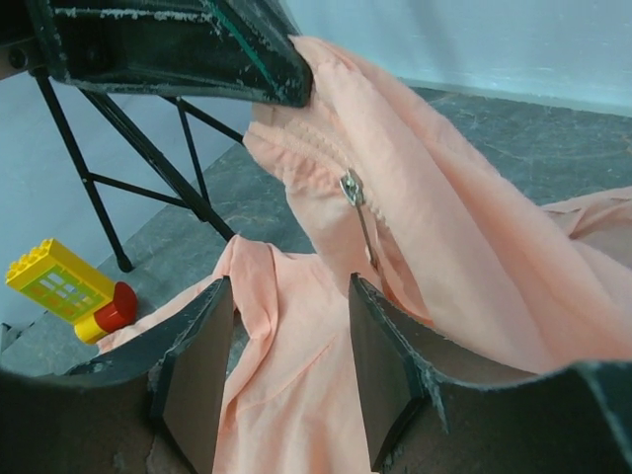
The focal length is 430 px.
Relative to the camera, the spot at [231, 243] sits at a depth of 41 centimetres.
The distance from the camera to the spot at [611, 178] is 35 centimetres.
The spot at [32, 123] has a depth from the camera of 64 centimetres.
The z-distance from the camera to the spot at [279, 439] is 32 centimetres.
